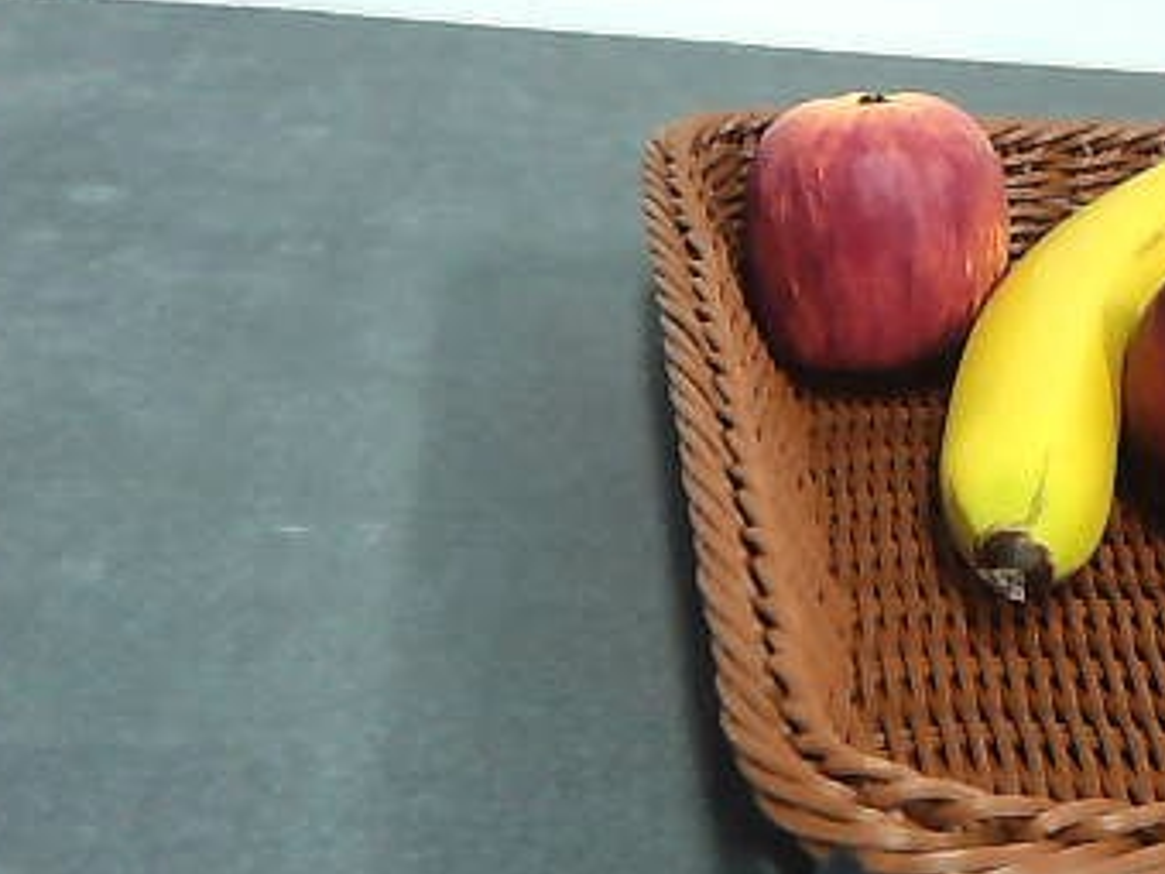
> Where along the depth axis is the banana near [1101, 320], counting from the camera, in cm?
36.7 centimetres
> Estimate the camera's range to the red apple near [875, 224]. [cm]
37.5 centimetres
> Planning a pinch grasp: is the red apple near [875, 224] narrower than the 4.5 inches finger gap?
yep
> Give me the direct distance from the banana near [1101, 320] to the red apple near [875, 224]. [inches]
2.3 inches
